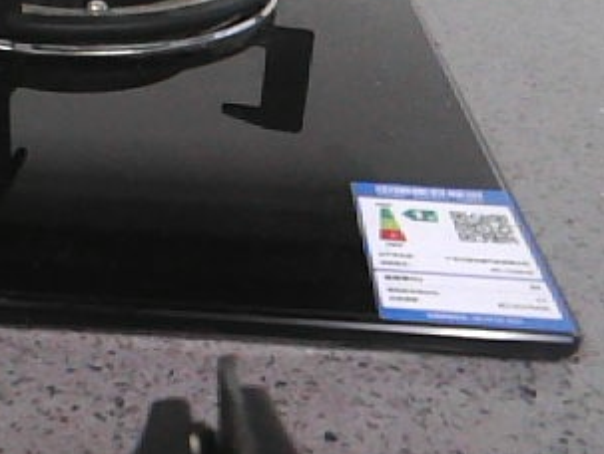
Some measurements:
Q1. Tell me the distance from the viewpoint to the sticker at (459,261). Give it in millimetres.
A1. 260

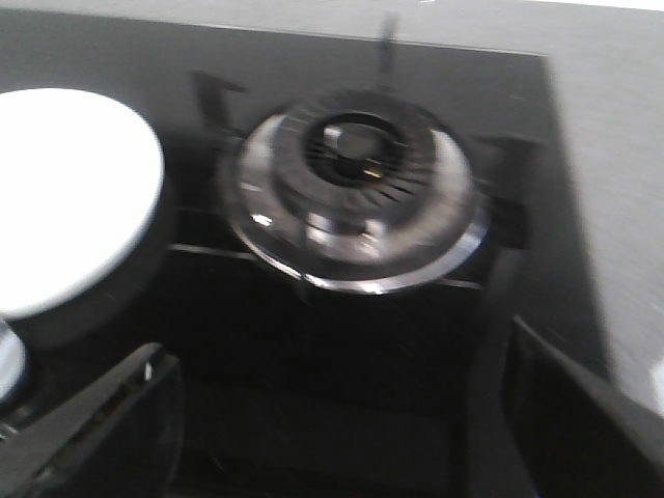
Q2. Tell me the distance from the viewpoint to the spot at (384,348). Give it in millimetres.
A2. 277

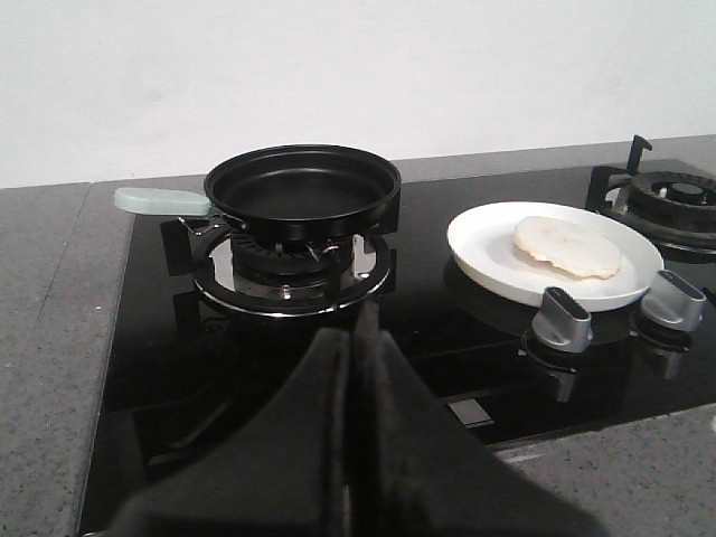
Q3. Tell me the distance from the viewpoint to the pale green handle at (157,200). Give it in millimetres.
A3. 378

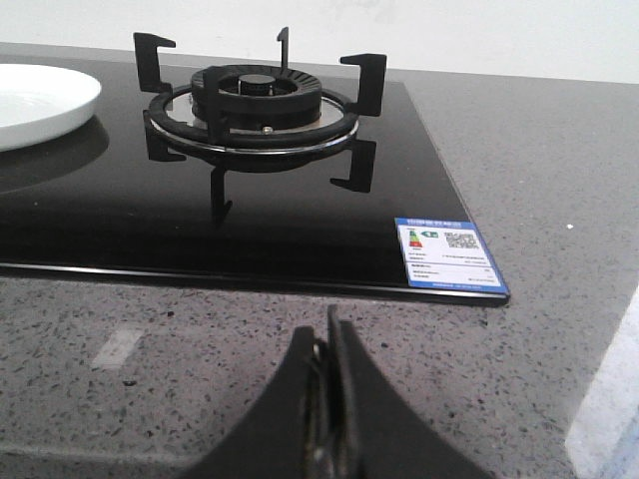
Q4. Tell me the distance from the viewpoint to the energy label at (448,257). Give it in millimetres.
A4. 253

